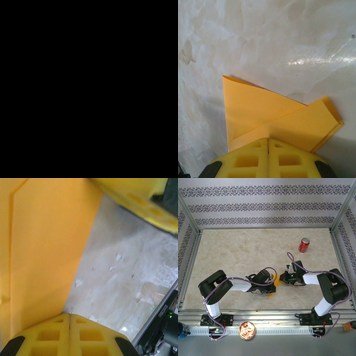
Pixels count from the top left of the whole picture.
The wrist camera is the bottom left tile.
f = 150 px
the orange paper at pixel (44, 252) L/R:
left
